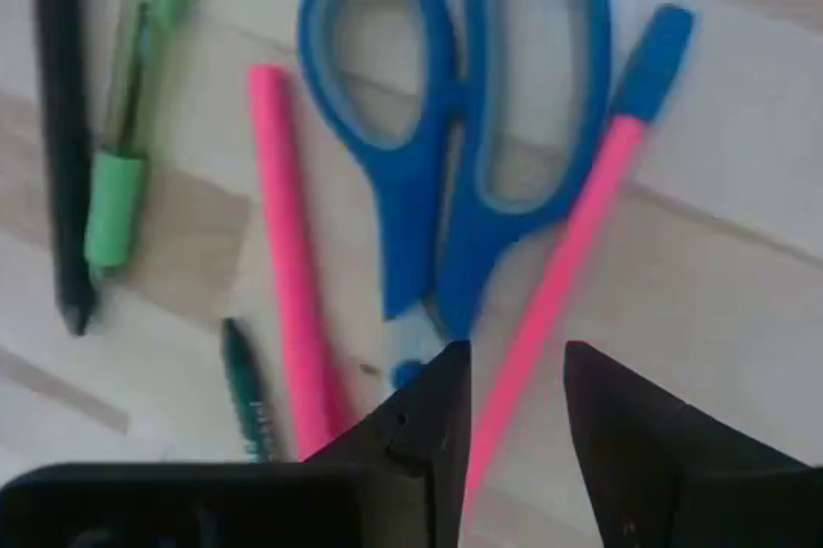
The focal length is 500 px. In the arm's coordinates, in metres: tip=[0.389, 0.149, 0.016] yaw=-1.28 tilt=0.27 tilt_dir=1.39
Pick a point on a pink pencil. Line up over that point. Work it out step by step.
Pink pencil: pixel (554, 288)
Going straight down, the gripper lands at: (531, 329)
Error right in the image ≈ 0.005 m
Error up in the image ≈ 0.011 m
Image right, in the arm's axes = (cos(yaw), sin(yaw)) = (cos(-1.28), sin(-1.28)) = (0.287, -0.958)
Image up, in the arm's axes = (-sin(yaw), cos(yaw)) = (0.958, 0.287)
Move = error right × image right + error up × image up = 0.005 × (0.287, -0.958) + 0.011 × (0.958, 0.287) = (0.012, -0.002) m
New position = tip + move = (0.389, 0.149) + (0.012, -0.002) = (0.401, 0.147) m
Distance to move = √(0.012² + (-0.002)²) = 0.012 m
Lined up before moving (within 0.02 m)? 0.012 < 0.02, so yes
